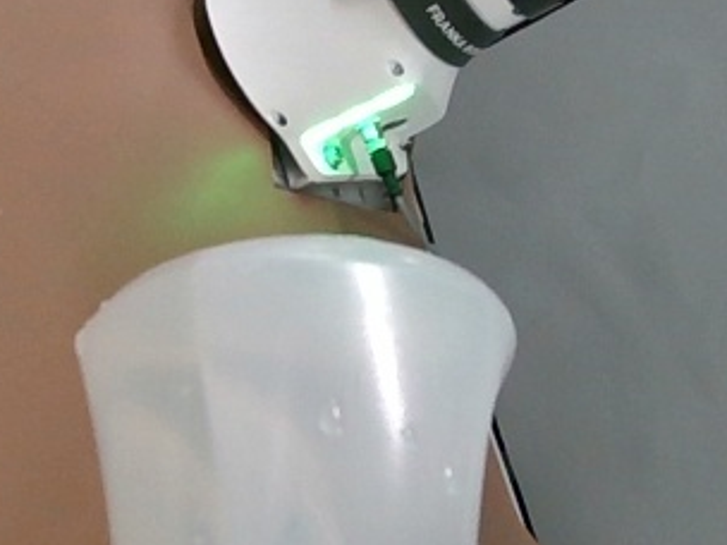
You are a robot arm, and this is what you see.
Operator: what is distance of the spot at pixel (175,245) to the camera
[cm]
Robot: 45.5 centimeters
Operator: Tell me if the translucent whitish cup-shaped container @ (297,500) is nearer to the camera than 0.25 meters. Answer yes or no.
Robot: Yes
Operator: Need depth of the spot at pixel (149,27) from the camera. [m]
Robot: 0.507 meters
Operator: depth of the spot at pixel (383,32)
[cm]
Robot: 52.7 centimeters
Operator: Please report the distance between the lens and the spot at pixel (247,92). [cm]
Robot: 54.5 centimeters
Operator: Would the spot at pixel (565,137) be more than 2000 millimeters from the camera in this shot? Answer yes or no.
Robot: No
